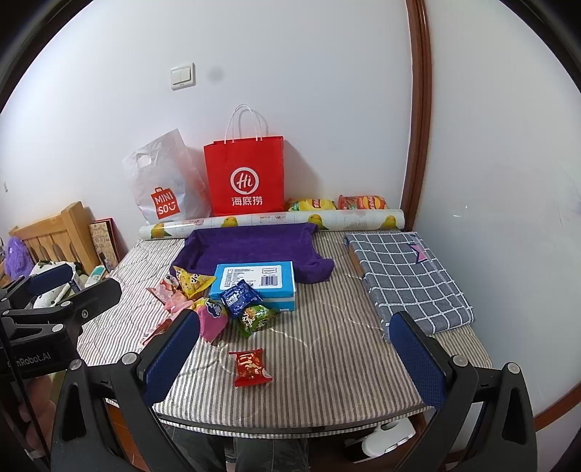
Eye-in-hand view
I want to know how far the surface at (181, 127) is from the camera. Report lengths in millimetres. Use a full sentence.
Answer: The surface at (181, 127) lies at roughly 605 mm from the camera.
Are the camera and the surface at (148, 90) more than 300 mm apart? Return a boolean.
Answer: True
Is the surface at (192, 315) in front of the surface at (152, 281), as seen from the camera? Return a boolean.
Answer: True
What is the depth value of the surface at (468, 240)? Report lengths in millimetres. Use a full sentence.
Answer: The surface at (468, 240) appears at a camera distance of 490 mm.
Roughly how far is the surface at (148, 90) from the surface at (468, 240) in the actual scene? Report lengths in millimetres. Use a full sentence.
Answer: The actual distance between the surface at (148, 90) and the surface at (468, 240) is close to 1125 mm.
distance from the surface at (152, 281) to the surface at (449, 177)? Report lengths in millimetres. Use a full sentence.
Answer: Taking depth into account, the surface at (152, 281) and the surface at (449, 177) are 892 mm apart.
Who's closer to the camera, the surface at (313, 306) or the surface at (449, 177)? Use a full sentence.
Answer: Comparing how far the surface at (313, 306) and the surface at (449, 177) are from the camera, the nearer is the surface at (313, 306).
